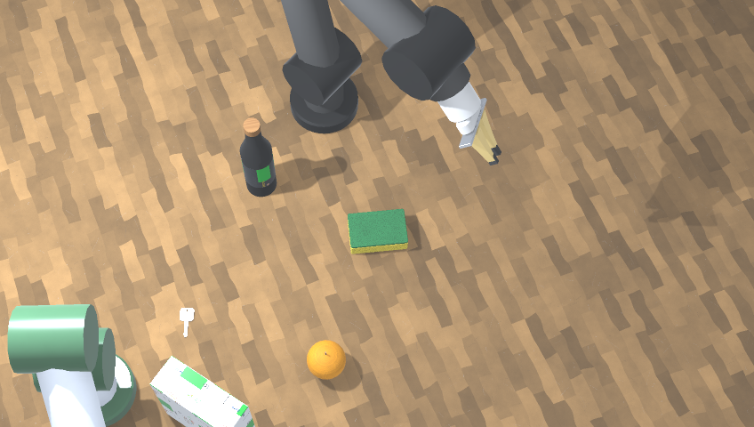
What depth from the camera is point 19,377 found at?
6.584 ft

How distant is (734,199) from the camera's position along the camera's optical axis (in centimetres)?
218.4

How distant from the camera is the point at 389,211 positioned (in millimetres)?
2124

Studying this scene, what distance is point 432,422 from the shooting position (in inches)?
78.11

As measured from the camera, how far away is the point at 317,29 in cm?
199.0

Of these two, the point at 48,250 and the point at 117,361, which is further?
the point at 48,250

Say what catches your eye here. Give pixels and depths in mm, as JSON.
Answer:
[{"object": "bottle", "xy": [257, 160], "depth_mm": 2040}, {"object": "sponge", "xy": [377, 231], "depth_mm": 2105}]

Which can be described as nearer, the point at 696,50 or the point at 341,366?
the point at 341,366

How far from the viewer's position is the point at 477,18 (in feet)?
7.74

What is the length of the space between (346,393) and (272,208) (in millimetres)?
400

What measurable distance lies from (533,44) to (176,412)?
42.00 inches

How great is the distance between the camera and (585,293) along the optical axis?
2.10 m

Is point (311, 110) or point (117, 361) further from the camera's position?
point (311, 110)

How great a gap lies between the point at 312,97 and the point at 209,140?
248mm

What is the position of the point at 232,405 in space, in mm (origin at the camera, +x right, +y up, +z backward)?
(-236, -312, -1800)

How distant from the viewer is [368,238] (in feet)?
6.88

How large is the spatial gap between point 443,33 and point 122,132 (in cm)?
78.7

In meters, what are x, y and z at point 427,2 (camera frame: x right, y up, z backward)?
(0.108, 0.454, -2.375)
